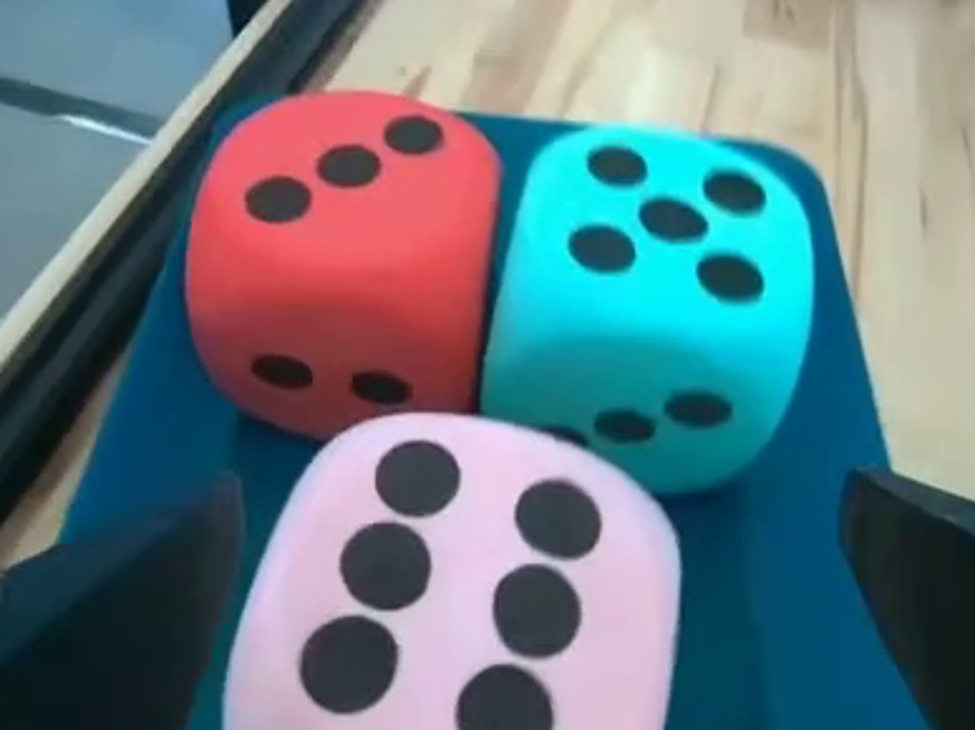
Imagine a barrier running down the left edge of the frame. Which would be nearer to it sideways, the turquoise die located at column 656, row 298 or the pink die located at column 454, row 655?
Answer: the pink die
A tray lid slides in from the camera's right side. Which is hidden first: the pink die located at column 454, row 655 or the turquoise die located at column 656, row 298?
Answer: the turquoise die
Suppose the image is mirrored top-to-bottom; is the red die located at column 341, row 227 then positioned higher in it than the pink die located at column 454, row 655?
Answer: no
